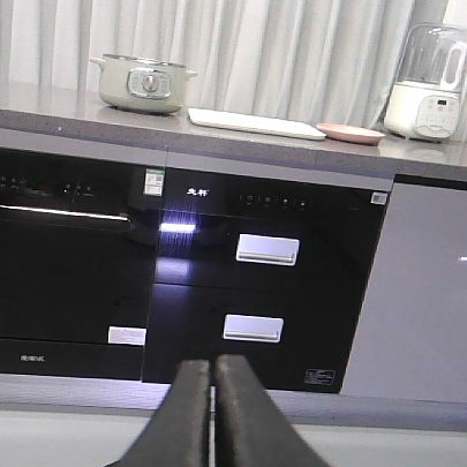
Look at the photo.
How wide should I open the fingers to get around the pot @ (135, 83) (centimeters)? 13.0 cm
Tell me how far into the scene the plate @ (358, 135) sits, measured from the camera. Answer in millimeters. 1589 mm or so.
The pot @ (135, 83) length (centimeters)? Estimated 23.3 cm.
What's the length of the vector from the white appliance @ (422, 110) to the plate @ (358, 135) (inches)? I'd say 15.5 in.
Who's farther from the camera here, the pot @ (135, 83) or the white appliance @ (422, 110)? The white appliance is further.
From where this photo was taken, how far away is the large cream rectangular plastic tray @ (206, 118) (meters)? 1.587 m.
